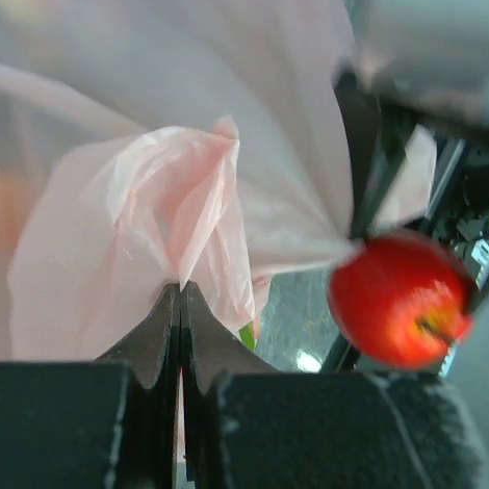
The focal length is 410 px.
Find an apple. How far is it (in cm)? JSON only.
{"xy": [399, 296], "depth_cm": 20.8}
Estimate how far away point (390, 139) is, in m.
0.185
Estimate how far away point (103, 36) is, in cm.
33.6
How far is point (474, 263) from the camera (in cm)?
51.1
